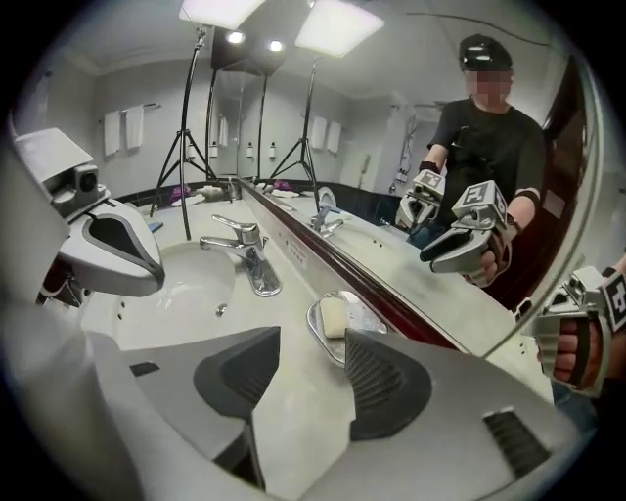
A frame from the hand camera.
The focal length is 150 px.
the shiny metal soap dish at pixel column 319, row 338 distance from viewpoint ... 6 inches
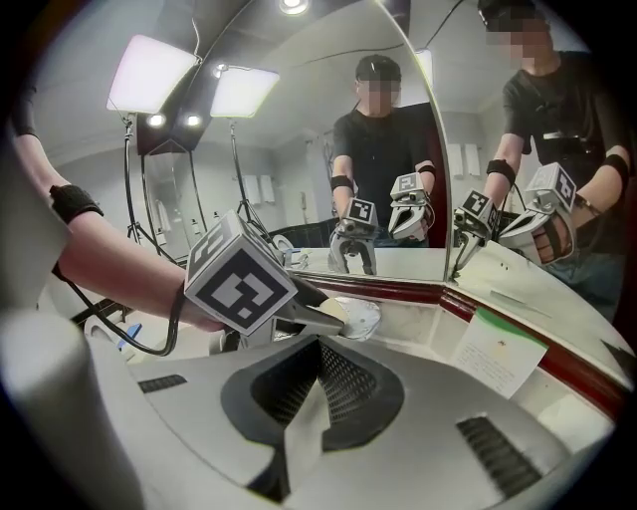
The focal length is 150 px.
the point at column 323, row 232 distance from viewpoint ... 83 inches
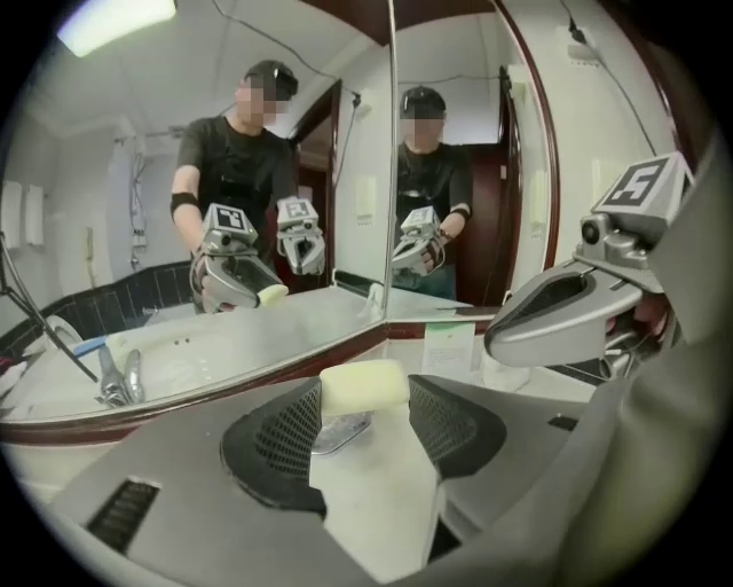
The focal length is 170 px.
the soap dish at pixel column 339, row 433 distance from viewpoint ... 6 inches
